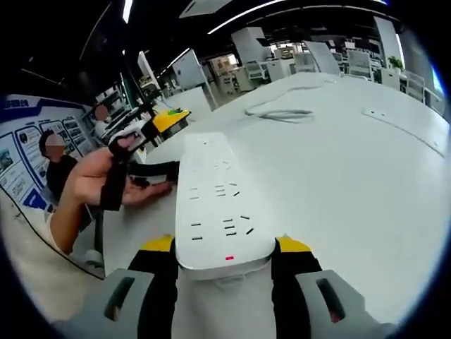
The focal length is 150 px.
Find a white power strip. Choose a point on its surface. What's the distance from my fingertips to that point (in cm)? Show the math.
Where the fingertips would meet: at (237, 232), depth ~ 12.8 cm
White power strip: at (224, 239), depth ~ 9.5 cm
Forward = object depth - fingertip depth = 9.5 - 12.8 = -3.3 cm
Right of the fingertips ~ -1.2 cm
Down from the fingertips ~ -0.8 cm
Distance = sqrt(forward**2 + right**2 + down**2) = sqrt((-3.3)**2 + (-1.2)**2 + (-0.8)**2) = 3.6 cm
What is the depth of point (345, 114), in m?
0.233
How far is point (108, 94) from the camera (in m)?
2.855
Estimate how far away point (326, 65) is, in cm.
75.1
